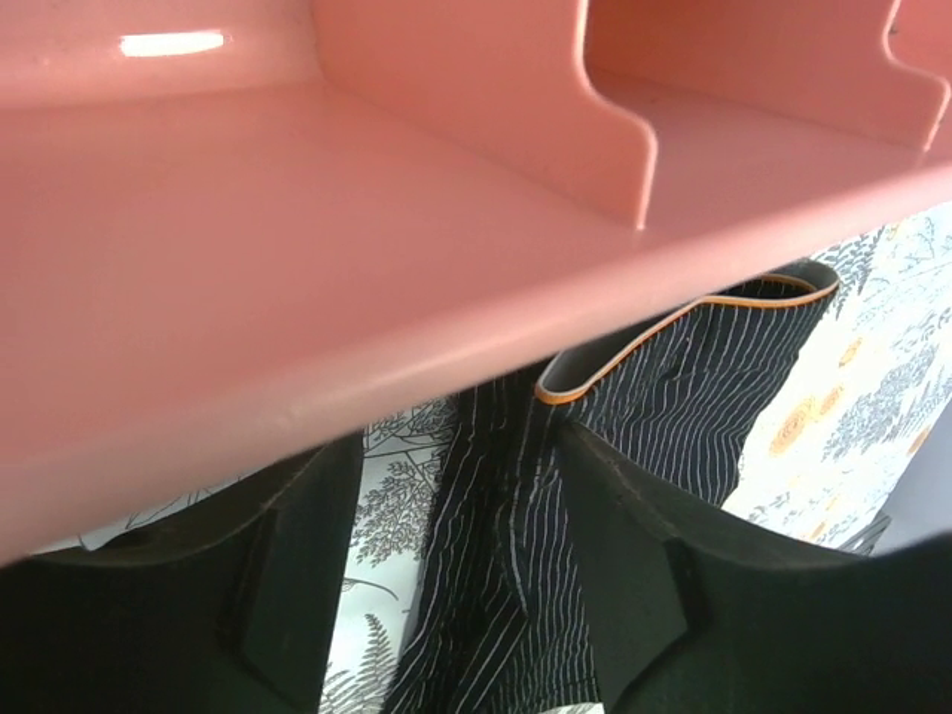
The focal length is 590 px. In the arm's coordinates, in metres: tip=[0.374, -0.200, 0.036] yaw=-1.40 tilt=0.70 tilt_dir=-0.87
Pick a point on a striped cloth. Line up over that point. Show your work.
Striped cloth: at (673, 387)
Spot straight below the gripper: (422, 401)
Error right in the picture ~ 0.088 m
Error up in the picture ~ -0.019 m, ignoring height (the point only appears above the landing spot because of the viewpoint)
Picture right, in the arm's axes = (cos(yaw), sin(yaw)) = (cos(-1.40), sin(-1.40)) = (0.170, -0.985)
Picture up, in the arm's axes = (-sin(yaw), cos(yaw)) = (0.985, 0.170)
Move = error right * picture right + error up * picture up = 0.088 * (0.170, -0.985) + (-0.019) * (0.985, 0.170) = (-0.004, -0.090) m
Goal = tip + move = (0.374, -0.200) + (-0.004, -0.090) = (0.370, -0.290) m
Distance to move = sqrt((-0.004)**2 + (-0.090)**2) = 0.090 m
Lined up before the move (within 0.02 m)? 0.090 >= 0.02, so no
